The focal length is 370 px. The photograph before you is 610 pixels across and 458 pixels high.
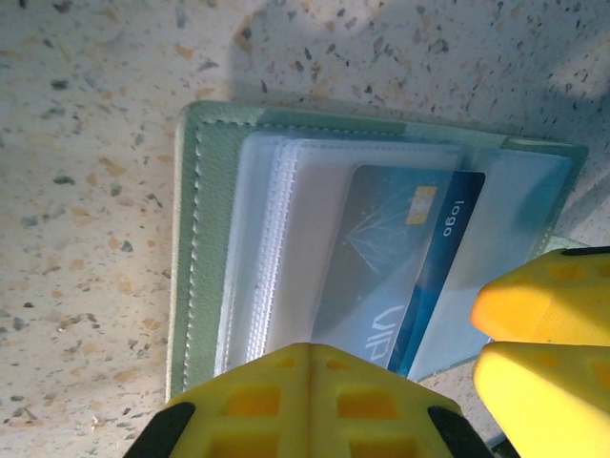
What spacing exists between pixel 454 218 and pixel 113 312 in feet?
0.313

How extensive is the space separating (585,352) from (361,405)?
2.32 inches

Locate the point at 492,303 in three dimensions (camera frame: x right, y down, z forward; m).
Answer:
(0.062, 0.025, 0.123)

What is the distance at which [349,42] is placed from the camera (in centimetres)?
8.1

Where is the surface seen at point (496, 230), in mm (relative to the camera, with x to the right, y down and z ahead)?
(69, 1, 133)

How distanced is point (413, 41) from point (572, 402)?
89 mm

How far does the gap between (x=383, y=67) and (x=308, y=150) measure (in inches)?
1.16

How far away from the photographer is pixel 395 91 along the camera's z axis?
3.66 inches

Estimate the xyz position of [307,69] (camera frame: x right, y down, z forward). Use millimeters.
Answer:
(1, -34, 79)

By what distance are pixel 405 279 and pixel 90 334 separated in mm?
84

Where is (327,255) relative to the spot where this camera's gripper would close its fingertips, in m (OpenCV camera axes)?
(0.004, -0.028, 0.000)

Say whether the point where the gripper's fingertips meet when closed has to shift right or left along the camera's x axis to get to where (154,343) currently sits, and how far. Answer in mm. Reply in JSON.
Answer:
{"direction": "left", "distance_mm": 37}

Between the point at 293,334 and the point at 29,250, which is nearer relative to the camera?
the point at 29,250

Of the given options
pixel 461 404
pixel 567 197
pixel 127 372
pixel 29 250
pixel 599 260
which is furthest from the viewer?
pixel 461 404

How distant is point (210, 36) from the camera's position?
6.6 cm

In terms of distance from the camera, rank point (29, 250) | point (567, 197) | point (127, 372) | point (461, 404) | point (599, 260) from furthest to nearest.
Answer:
point (461, 404)
point (567, 197)
point (599, 260)
point (127, 372)
point (29, 250)

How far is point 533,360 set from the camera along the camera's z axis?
8.9cm

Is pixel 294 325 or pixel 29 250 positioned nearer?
pixel 29 250

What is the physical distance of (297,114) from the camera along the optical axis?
80mm

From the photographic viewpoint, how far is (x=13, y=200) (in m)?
0.062

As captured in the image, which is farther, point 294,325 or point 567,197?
point 567,197

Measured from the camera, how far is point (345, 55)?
0.269 ft

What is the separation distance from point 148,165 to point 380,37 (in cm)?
5.9

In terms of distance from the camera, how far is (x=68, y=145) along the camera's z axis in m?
0.062

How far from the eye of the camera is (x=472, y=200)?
4.51 inches

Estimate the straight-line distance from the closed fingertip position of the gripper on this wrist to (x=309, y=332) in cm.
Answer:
1.0

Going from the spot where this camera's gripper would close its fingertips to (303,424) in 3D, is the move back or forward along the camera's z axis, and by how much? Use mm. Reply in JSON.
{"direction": "back", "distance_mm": 35}
